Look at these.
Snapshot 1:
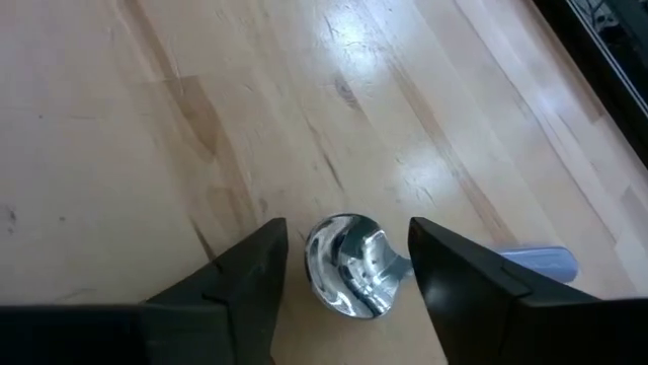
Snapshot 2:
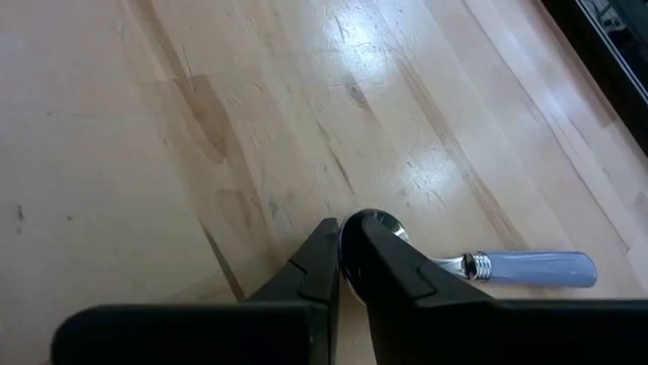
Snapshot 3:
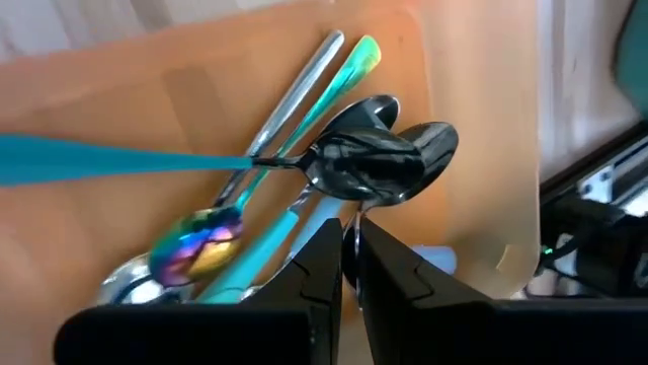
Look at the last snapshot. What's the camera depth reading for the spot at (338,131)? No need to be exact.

17 cm

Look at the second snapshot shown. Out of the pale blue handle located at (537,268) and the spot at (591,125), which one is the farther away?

the spot at (591,125)

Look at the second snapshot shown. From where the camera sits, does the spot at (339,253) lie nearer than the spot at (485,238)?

yes

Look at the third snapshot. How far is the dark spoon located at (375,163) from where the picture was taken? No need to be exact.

18 cm

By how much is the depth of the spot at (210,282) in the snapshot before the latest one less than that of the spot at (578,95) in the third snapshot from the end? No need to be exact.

16 cm

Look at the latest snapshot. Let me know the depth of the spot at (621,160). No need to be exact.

33 cm

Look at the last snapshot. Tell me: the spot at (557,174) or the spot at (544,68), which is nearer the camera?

the spot at (544,68)

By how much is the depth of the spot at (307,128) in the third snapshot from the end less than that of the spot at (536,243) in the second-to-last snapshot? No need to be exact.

3 cm

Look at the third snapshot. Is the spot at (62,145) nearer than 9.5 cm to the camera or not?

no

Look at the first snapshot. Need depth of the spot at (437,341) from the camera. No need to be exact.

12 cm

